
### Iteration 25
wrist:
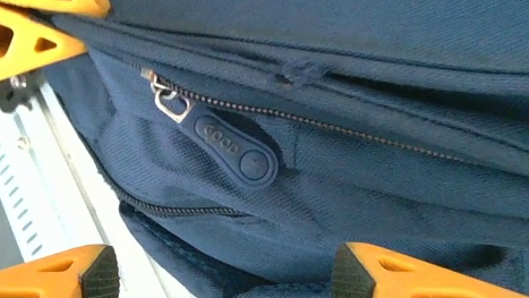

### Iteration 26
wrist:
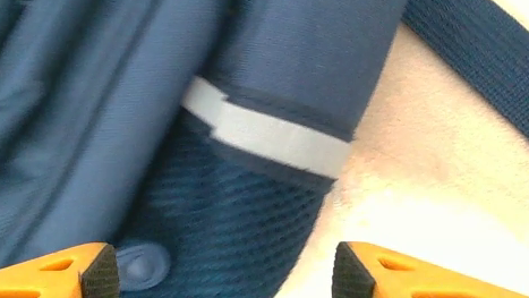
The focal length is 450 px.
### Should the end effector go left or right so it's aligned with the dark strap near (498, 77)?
right

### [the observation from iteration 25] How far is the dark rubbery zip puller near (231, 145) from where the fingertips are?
33 mm

